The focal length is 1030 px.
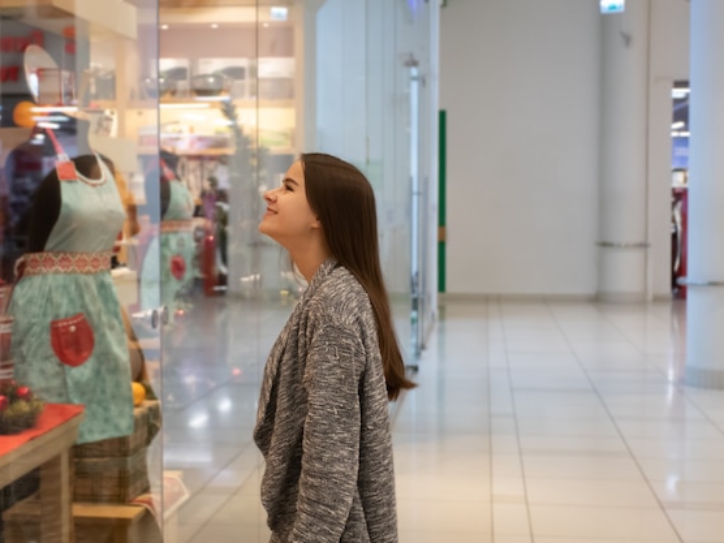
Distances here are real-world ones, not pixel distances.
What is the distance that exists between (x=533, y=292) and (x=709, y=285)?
7280 millimetres

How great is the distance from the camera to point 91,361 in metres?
2.78

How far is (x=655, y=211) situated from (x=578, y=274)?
1.33m

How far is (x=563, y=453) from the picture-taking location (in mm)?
5300

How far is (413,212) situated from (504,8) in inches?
251

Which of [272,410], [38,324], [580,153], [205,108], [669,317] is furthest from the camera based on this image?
[580,153]

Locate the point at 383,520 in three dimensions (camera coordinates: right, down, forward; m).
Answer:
(0.04, 0.42, 1.76)

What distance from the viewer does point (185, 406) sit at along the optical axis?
4.97 meters

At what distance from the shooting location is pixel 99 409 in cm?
285

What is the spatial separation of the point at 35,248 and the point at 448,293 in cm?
1205

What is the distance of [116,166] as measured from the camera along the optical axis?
321 cm

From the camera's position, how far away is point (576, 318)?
38.6 feet

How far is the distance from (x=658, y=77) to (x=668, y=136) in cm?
80

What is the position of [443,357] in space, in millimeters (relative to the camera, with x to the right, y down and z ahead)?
(685, 723, 8682)

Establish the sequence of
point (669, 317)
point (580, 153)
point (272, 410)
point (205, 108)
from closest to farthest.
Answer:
point (272, 410) → point (205, 108) → point (669, 317) → point (580, 153)

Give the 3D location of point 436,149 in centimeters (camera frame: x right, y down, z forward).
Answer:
(87, -142, 1200)

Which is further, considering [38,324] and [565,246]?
[565,246]

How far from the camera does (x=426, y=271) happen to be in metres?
10.2

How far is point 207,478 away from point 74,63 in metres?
1.74

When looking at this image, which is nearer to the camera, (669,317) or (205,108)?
(205,108)

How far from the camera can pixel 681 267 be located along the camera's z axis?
14.3 meters

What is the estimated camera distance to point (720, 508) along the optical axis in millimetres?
4303

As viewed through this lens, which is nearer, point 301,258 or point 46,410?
point 301,258
